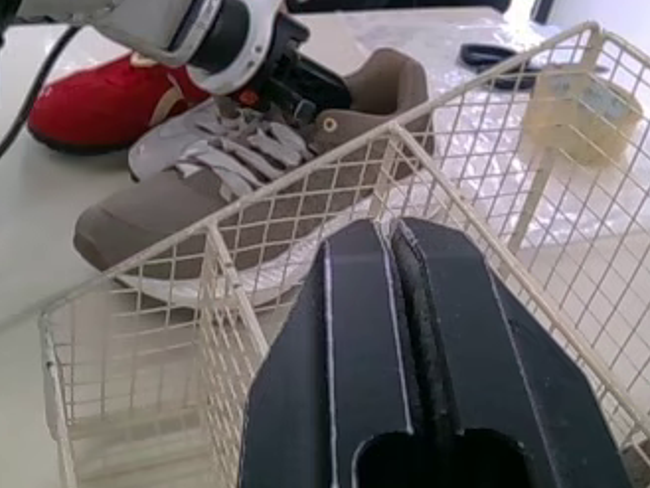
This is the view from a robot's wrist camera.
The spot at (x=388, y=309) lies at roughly 0.074 meters from the camera.
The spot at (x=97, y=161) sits 0.551 meters from the camera.
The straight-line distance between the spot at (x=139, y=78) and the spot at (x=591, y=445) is 0.533 meters.
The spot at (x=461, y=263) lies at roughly 0.081 meters from the camera.
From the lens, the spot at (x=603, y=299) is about 0.531 meters away.
